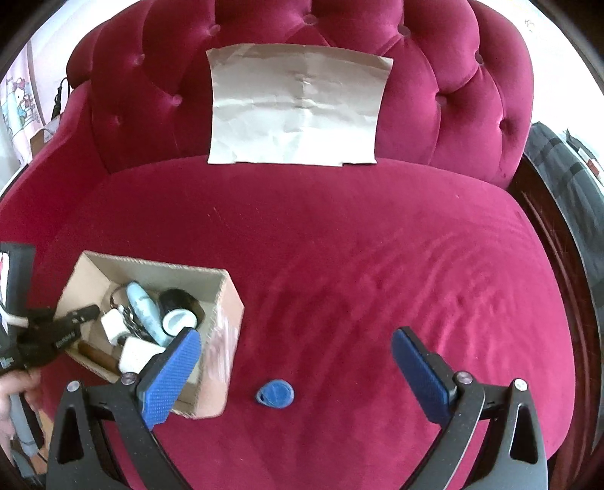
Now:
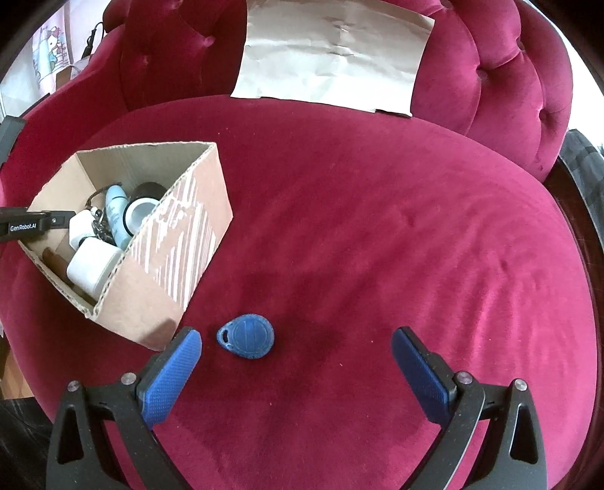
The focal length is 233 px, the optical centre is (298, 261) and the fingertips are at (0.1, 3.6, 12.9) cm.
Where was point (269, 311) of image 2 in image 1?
[286, 374]
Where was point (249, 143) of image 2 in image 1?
[238, 225]
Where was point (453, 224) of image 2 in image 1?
[416, 277]
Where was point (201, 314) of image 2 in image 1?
[241, 384]
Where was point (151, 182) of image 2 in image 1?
[174, 289]
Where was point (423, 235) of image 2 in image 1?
[390, 295]
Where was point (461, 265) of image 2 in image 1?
[422, 313]
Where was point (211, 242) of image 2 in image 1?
[235, 335]
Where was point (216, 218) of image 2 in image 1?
[235, 319]
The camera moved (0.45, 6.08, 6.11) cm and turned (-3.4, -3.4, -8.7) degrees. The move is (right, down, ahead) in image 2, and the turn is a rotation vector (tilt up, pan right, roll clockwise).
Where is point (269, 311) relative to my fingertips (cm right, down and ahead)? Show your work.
In image 1: (286, 374)
Lens distortion: too large to triangulate
Estimated depth ≈ 14.1 cm
Right of the camera = (x - centre x) · depth / focal length = (269 - 298) · 14.1 / 233 = -1.8 cm
Down from the camera = (y - centre y) · depth / focal length = (311 - 261) · 14.1 / 233 = 3.0 cm
Offset = (right, down, depth) - fingertips = (-1.8, 3.0, 14.1) - (0.1, 3.6, 12.9) = (-1.9, -0.6, 1.2) cm
Would closing now pinch that exact spot? maybe
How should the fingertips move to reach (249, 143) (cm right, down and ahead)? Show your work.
In image 1: (238, 225)
Lens distortion: too large to triangulate
Estimated depth ≈ 23.4 cm
Right of the camera ≈ -5.5 cm
Down from the camera ≈ -13.4 cm
Offset = (right, down, depth) - fingertips = (-5.5, -13.4, 23.4) - (0.1, 3.6, 12.9) = (-5.6, -17.0, 10.5) cm
Would closing now pinch that exact spot? no
